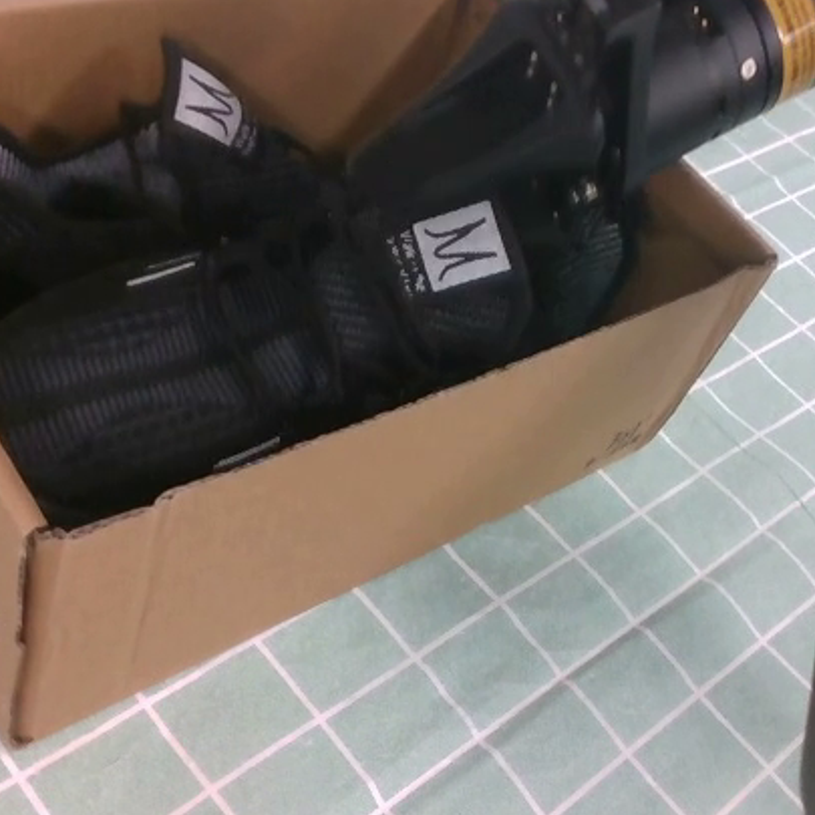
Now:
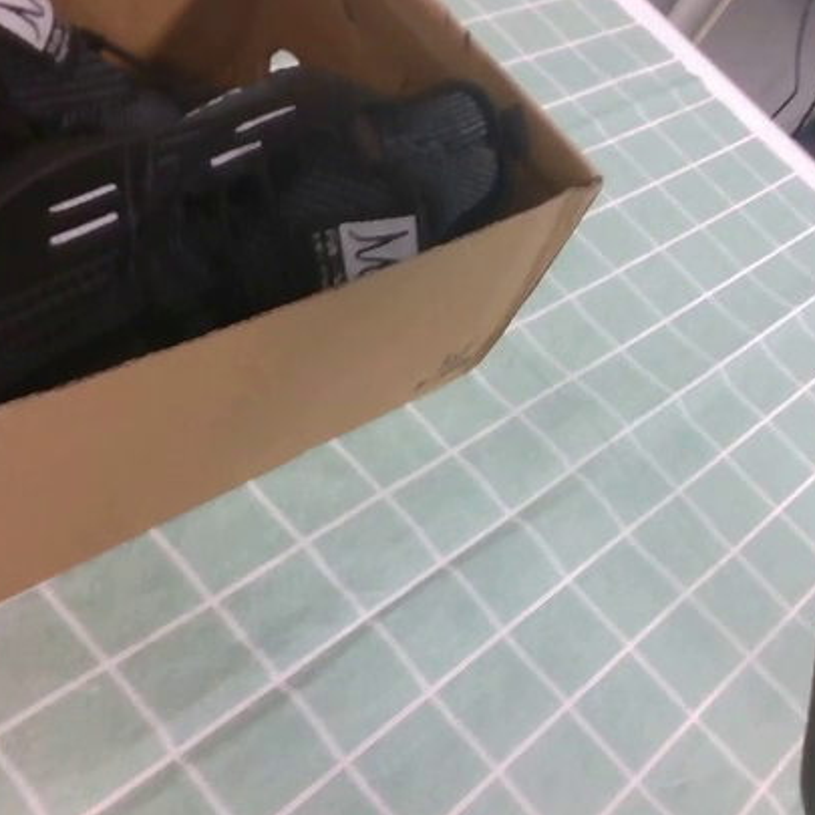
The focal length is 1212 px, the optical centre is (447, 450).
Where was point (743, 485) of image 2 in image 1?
out of view
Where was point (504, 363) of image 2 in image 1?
[689, 422]
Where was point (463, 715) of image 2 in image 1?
[662, 777]
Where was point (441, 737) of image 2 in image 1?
[641, 798]
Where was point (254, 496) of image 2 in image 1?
[450, 557]
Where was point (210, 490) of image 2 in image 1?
[410, 551]
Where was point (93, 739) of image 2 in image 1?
[308, 791]
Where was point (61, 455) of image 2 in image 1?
[283, 520]
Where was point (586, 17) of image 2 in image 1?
hidden
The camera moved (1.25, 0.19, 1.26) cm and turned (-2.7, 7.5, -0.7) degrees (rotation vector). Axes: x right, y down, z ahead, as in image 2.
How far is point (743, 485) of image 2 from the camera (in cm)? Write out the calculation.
In image 1: out of view, so can't triangulate
Depth by eye ≈ 59.8 cm
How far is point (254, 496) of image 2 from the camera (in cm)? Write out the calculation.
In image 1: (450, 557)
Lens distortion: small
Without the rotation = (450, 557) rotated by (2.7, -7.5, 0.7) degrees = (290, 499)
Parallax in x = 290 − 254 = 36 px
Pixels from centre = 290 − 447 = -157 px
Depth = (focal length × move right − pixels from centre × move ahead) / parallax = (1212 × 1.25 − (-157) × 1.26) / 36 = (1515 − (-197.82)) / 36 = 1712.82 / 36 = 47.6 cm
